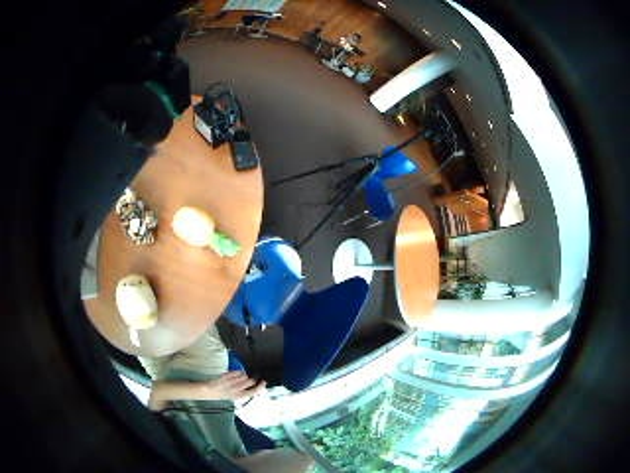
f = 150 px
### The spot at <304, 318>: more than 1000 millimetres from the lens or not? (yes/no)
no

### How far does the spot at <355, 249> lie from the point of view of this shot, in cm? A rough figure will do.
157 centimetres

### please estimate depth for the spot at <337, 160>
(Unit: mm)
1642 millimetres

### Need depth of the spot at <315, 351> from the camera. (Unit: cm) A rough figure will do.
41 centimetres

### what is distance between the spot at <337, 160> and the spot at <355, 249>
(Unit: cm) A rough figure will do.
104 centimetres

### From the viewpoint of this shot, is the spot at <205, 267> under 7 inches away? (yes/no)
no

